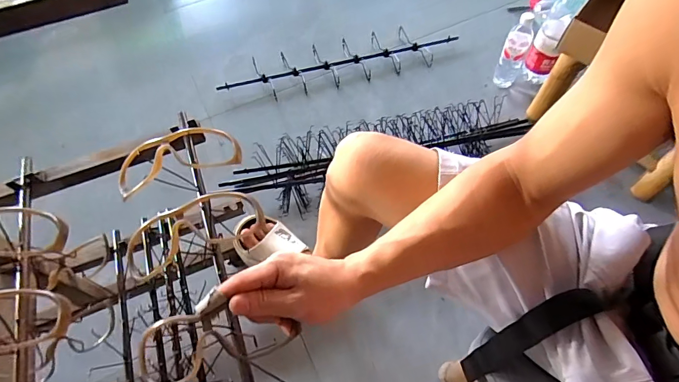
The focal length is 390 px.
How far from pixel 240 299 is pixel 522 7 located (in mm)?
1255

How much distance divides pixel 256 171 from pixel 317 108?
28.1cm

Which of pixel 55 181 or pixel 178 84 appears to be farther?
pixel 178 84

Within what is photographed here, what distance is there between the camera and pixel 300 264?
0.337 m

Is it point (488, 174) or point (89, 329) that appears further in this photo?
point (89, 329)

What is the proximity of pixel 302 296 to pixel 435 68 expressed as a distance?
0.931 meters

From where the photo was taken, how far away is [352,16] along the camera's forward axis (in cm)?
148.7

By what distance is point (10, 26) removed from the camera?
34.4 centimetres

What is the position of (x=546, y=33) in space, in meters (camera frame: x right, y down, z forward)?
(0.529, -0.402, 1.000)

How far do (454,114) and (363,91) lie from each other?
269 millimetres

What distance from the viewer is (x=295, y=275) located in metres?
0.331

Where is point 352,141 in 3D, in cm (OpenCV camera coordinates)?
(1.6, -5.9, 46.8)

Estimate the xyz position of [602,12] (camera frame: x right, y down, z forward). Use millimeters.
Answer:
(518, -351, 772)

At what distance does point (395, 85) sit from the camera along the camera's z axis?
1067mm

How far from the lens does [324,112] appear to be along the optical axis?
1.020 m

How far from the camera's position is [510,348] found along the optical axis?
459mm

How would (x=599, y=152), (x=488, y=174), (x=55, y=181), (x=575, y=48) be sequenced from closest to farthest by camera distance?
(x=599, y=152) < (x=488, y=174) < (x=55, y=181) < (x=575, y=48)

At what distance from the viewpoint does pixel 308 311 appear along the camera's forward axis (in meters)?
0.332

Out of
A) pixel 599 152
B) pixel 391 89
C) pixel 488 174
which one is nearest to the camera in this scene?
pixel 599 152

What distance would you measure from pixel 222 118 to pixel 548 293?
838mm

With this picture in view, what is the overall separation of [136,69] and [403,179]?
1.277 metres

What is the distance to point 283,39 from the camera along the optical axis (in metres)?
1.118

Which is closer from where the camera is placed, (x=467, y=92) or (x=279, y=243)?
(x=279, y=243)
